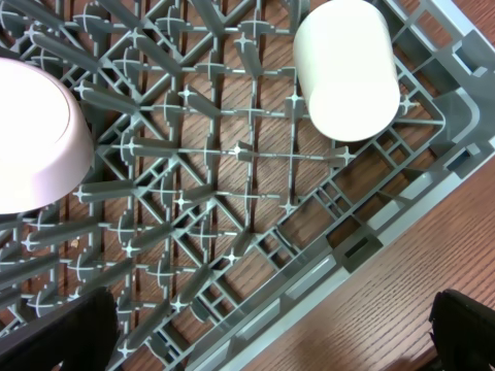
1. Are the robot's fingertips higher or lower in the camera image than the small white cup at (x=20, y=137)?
lower
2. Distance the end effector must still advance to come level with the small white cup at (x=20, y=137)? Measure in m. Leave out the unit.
0.149
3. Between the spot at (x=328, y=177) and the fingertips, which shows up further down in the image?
the fingertips
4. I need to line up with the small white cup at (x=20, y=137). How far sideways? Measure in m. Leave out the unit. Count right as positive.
-0.177
